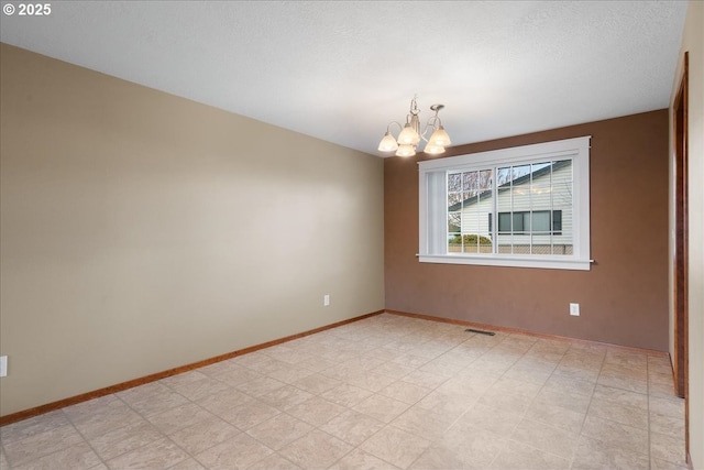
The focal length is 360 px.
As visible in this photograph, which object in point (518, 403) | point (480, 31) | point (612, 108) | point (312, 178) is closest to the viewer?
point (480, 31)

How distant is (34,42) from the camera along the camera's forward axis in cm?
226

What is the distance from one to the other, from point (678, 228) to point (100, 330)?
13.6 ft

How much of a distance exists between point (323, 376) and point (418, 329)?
182 centimetres

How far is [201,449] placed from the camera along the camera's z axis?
1995 mm

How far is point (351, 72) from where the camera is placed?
104 inches

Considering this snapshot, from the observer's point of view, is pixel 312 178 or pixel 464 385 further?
pixel 312 178

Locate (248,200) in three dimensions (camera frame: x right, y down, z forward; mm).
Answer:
(-1058, -347, 3674)

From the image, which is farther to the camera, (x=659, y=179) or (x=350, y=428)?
(x=659, y=179)

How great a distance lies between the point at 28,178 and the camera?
235 centimetres

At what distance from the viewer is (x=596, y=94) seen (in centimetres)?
306

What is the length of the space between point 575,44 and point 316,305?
11.5ft

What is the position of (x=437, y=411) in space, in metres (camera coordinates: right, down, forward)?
(0.57, 1.17, 2.40)

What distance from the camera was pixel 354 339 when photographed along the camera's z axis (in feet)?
13.5

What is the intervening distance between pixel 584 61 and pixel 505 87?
1.84 ft

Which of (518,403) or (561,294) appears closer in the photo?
(518,403)

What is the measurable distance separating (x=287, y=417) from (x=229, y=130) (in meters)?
2.60

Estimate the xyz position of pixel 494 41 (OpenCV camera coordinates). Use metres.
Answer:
(0.88, -1.19, 2.22)

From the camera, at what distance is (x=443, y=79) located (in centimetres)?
276

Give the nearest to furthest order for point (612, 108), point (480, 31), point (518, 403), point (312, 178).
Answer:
point (480, 31), point (518, 403), point (612, 108), point (312, 178)

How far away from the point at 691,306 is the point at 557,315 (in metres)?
2.39

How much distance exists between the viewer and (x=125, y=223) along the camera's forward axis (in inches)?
110

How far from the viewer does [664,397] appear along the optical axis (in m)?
2.55
